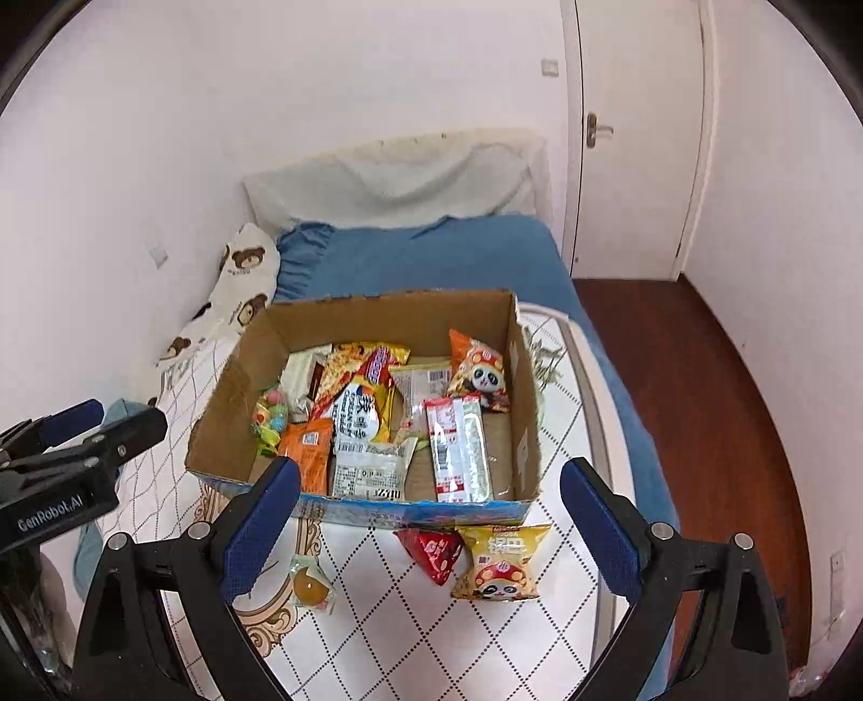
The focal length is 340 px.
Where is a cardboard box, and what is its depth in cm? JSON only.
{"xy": [415, 320], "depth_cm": 37.0}
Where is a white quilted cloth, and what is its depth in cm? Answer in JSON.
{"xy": [394, 638], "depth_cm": 21.6}
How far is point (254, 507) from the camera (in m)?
0.08
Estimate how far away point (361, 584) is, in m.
0.26
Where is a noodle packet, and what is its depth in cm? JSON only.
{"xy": [478, 366], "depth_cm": 33.5}
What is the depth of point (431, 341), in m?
0.39
